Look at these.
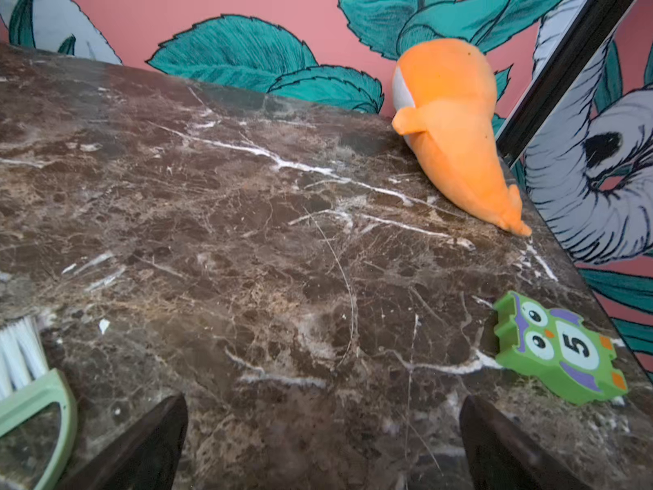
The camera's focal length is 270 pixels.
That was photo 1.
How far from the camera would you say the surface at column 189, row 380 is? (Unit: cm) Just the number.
14.3
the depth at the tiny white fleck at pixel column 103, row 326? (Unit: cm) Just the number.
15.3
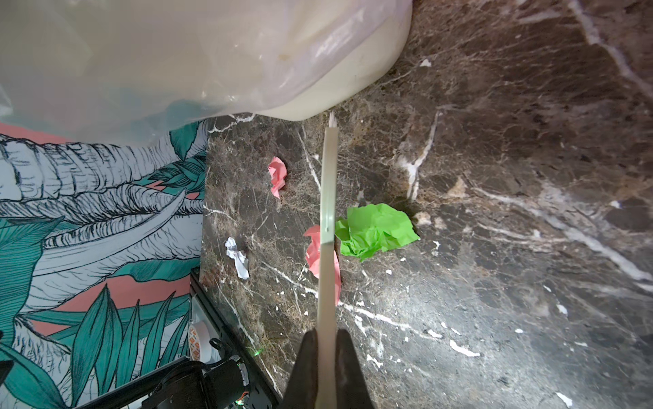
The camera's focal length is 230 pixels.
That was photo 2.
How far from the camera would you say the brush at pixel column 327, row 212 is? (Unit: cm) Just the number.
11.7
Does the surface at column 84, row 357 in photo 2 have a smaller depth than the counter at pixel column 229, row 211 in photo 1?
no
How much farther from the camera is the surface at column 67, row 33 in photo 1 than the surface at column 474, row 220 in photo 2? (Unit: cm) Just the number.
19.1
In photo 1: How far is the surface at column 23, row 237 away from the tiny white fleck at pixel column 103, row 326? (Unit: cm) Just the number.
9.2
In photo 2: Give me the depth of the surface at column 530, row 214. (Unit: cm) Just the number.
15.4
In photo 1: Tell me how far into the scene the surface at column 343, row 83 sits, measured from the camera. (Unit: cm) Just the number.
40.3
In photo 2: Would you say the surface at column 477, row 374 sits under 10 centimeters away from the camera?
no
